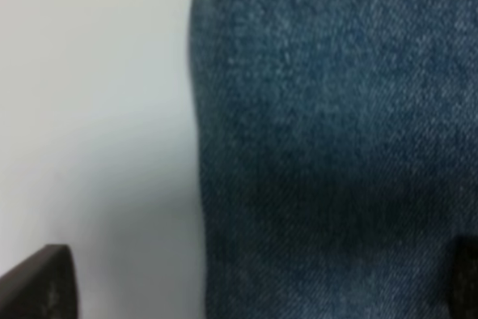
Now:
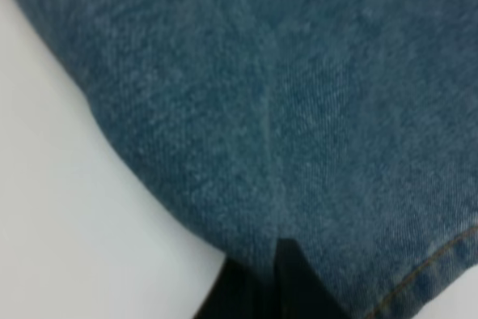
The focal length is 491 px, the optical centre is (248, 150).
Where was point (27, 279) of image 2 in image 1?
out of view
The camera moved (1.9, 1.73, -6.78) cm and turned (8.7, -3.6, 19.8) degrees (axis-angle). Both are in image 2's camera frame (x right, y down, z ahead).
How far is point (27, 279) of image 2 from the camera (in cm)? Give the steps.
Match in image 1: out of view, so can't triangulate
Estimated depth ≈ 17.3 cm
